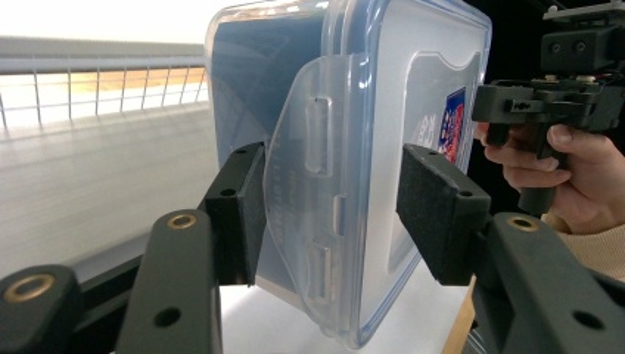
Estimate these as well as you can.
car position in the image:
can't see any car
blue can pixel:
no blue can in this image
the container located at column 369, row 111 depth from viewpoint (centimetres):
9.6
